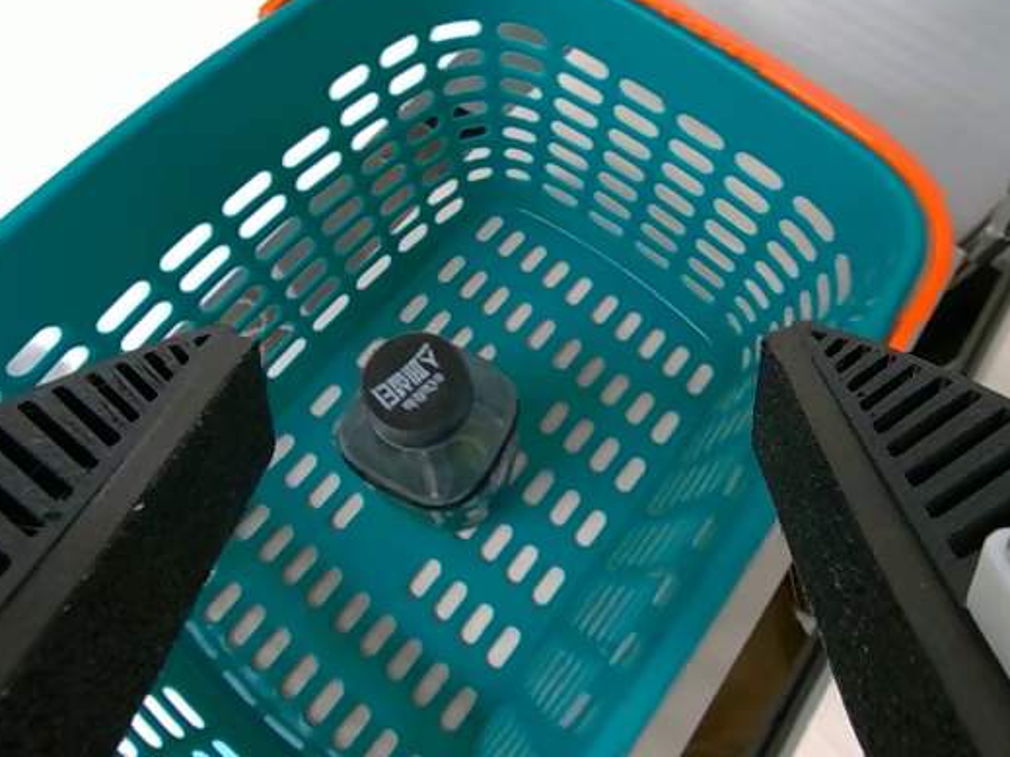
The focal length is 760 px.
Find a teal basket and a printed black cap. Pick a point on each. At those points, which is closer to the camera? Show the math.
Teal basket: at (469, 144), depth ≈ 44.1 cm
Printed black cap: at (417, 382), depth ≈ 27.2 cm
Depths: 27.2 < 44.1
Answer: printed black cap
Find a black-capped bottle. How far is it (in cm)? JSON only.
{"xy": [427, 431], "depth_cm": 26.6}
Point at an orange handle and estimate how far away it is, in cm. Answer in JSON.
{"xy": [919, 304], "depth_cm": 25.3}
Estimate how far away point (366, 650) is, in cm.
38.0
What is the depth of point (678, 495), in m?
0.357
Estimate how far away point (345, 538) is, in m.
0.403
